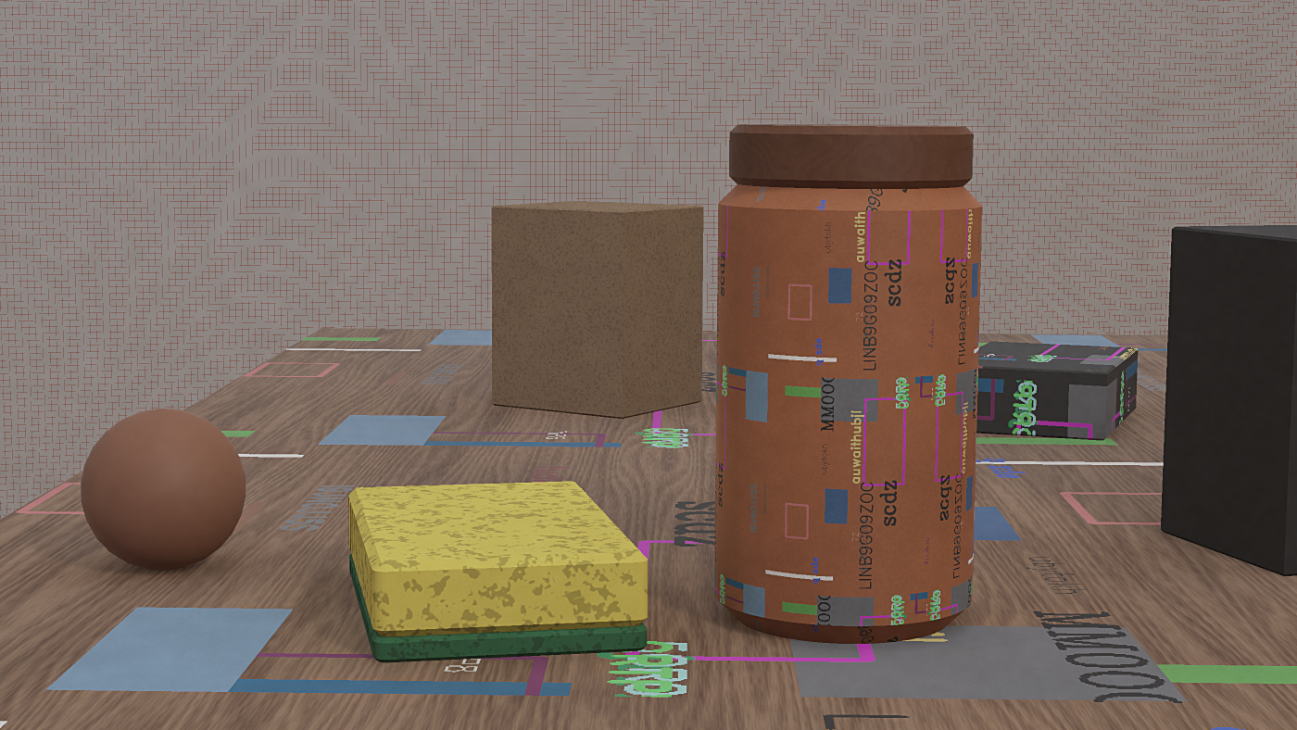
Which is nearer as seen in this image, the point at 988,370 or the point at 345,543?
the point at 345,543

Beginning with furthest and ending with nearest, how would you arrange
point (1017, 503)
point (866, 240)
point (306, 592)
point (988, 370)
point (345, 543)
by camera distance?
point (988, 370) → point (1017, 503) → point (345, 543) → point (306, 592) → point (866, 240)

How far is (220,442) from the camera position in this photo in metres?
0.585

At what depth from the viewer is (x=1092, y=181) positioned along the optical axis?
166.87 inches

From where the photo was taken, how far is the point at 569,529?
0.532 meters

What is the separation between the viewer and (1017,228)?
13.801ft

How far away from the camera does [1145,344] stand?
1183 millimetres

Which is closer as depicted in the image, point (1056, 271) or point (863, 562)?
point (863, 562)

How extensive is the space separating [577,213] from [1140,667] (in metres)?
0.440

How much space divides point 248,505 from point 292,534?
0.053 meters

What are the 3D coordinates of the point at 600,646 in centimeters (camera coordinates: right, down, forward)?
(-1.2, 6.8, 50.4)

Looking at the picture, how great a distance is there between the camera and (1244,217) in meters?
4.341

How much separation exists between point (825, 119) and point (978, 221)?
11.775ft

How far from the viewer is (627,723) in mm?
447

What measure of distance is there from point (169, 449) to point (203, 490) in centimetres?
1.4

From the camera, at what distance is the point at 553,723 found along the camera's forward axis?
44.7 centimetres

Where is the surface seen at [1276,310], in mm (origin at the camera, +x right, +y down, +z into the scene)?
(178, -15, 591)

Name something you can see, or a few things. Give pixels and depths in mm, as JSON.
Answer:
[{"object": "jar", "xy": [847, 381], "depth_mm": 501}, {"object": "ball", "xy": [163, 489], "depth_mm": 569}]
